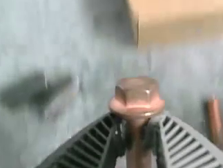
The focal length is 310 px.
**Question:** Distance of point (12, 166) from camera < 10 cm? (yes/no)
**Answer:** No

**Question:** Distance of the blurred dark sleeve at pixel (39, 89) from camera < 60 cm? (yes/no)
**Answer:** Yes

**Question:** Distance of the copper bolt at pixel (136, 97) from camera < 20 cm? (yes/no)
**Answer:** Yes

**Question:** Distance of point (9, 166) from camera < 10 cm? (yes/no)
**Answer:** No

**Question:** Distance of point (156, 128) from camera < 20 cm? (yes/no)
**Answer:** Yes

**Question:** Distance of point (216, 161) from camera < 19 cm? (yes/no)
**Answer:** Yes

